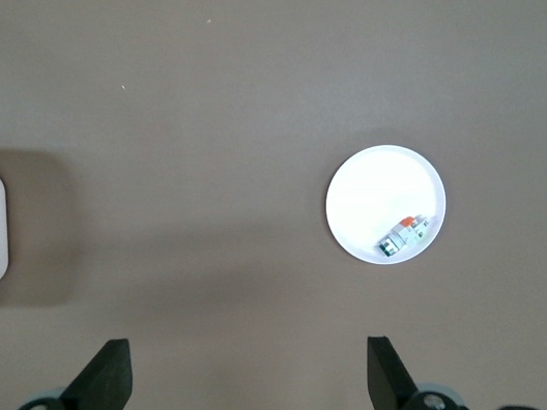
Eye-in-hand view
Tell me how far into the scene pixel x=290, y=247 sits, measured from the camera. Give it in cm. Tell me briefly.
About 64.3 cm.

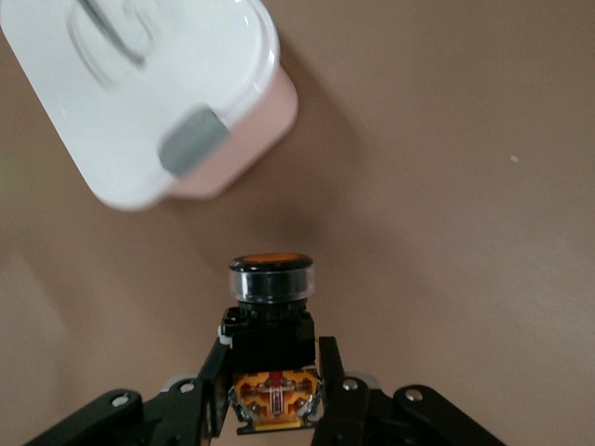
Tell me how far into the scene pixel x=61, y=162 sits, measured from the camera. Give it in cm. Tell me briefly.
About 57.3 cm.

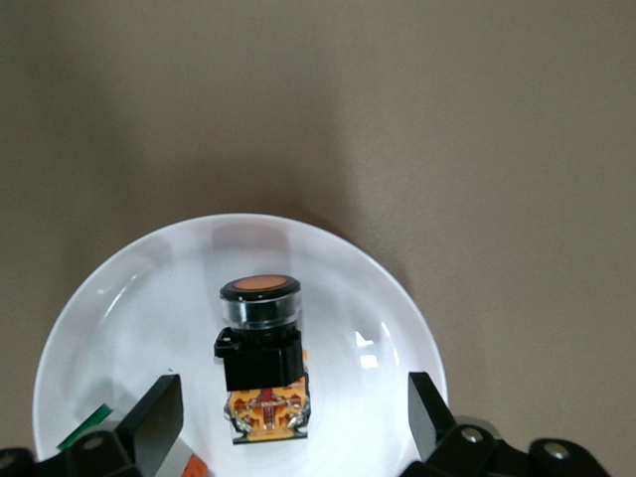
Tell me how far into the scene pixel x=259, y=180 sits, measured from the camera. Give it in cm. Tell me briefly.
About 18.2 cm.

